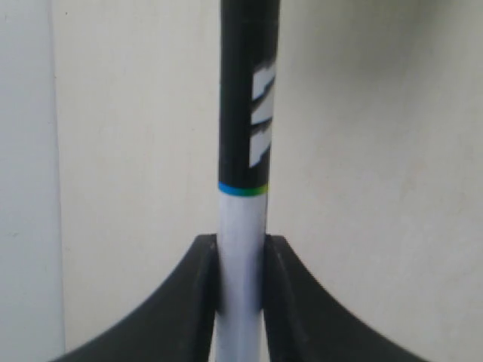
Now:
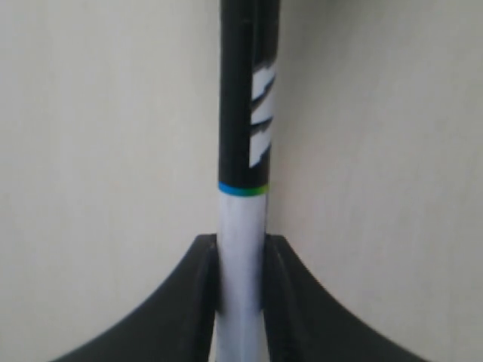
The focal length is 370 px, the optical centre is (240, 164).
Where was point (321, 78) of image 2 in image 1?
out of view
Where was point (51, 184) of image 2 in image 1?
[136, 113]
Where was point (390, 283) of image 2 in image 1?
[417, 157]
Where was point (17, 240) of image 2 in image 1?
[99, 171]
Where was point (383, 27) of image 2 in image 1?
out of view
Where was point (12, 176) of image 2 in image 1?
[104, 112]
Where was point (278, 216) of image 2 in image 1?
[326, 112]
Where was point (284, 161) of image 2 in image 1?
[335, 61]
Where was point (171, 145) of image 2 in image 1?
hidden
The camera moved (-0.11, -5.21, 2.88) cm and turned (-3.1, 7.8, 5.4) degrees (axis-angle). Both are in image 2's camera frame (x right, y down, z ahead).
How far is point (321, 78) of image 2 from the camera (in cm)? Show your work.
In image 1: out of view, so can't triangulate
Depth by eye ≈ 11.0 cm
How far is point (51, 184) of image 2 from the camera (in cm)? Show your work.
In image 1: (136, 113)
Lens distortion: small
Without the rotation = (136, 113) rotated by (3.1, -7.8, -5.4) degrees = (72, 102)
Disparity in y = 102 − 184 = -82 px
Pixels from centre = 102 − 164 = -62 px
Depth = (focal length × move down − pixels from centre × move ahead) ÷ disparity = (370 × (-5.21) − (-62) × 2.88) ÷ (-82) = (-1927.7 − (-178.56)) ÷ (-82) = -1749.14 ÷ (-82) = 21.3 cm
